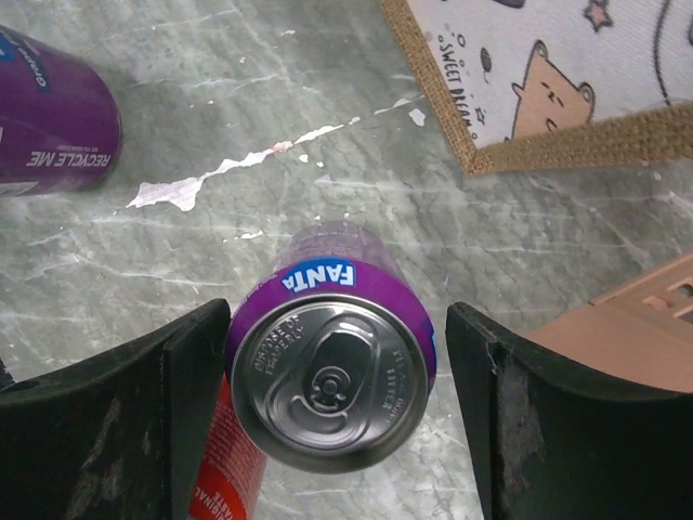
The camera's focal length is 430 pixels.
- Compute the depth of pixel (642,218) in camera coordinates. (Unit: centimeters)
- 22.5 cm or so.
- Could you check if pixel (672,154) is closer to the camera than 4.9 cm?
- nope
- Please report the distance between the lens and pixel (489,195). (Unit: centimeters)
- It's about 22.0 cm away.
